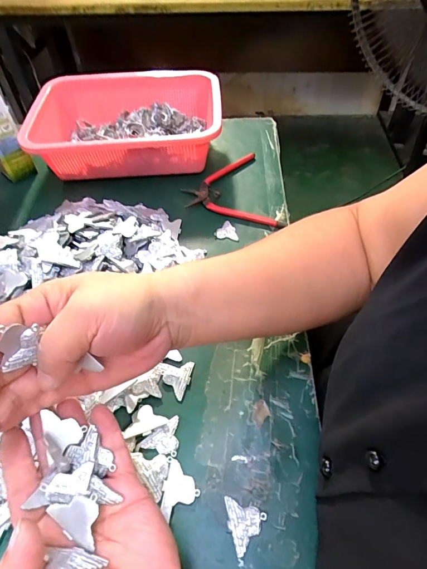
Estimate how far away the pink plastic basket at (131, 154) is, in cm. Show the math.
Edges: (19, 130), (221, 119)
True size across the line of sight ≈ 30.0 cm
Apparent size = √((221 - 19)² + (130 - 119)²) = 202 px
Focal length ≈ 360 px
Distance from the camera = focal length · true size / apparent size = 360 · 30.0 / 202 = 53.5 cm
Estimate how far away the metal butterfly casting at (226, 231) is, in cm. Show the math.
Edges: (214, 234), (237, 234)
True size across the line of sight ≈ 2.9 cm
Apparent size = 237 - 214 = 23 px
Distance from the camera = focal length · true size / apparent size = 360 · 2.9 / 23 = 45.4 cm
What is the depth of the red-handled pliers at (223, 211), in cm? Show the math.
Edges: (181, 190), (255, 158)
True size across the line of sight ≈ 11.0 cm
Apparent size = √((255 - 181)² + (190 - 158)²) = 81 px
Distance from the camera = focal length · true size / apparent size = 360 · 11.0 / 81 = 48.9 cm
